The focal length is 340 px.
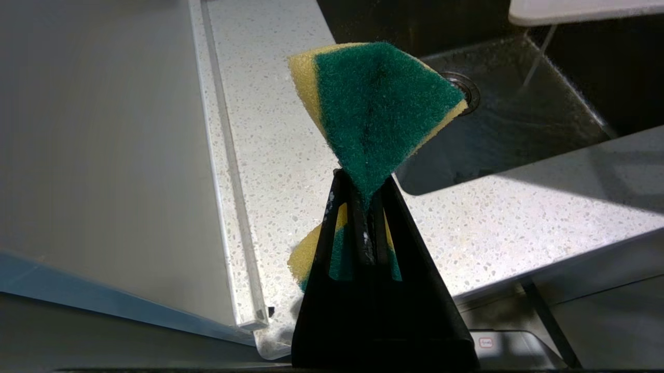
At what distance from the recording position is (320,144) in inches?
11.80

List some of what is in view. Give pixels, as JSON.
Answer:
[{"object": "speckled table", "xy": [270, 135]}]
